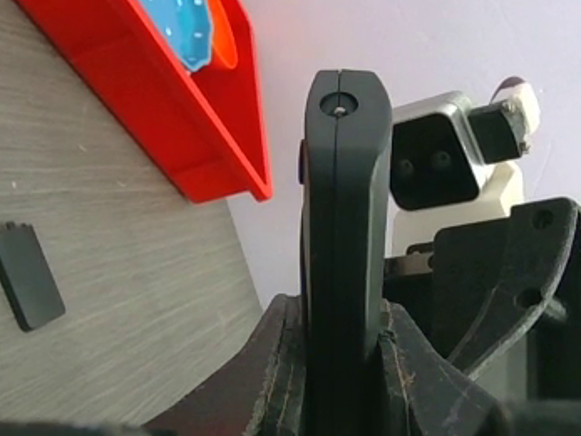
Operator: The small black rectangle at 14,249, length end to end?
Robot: 58 mm.
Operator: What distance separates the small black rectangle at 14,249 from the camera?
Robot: 359 mm.
